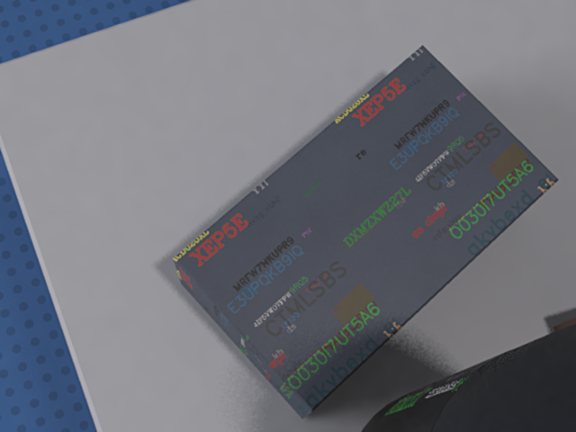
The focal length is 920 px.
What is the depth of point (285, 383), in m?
0.315
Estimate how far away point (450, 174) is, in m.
0.337
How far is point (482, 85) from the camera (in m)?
0.400
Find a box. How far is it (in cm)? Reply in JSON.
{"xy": [361, 229], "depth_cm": 33.0}
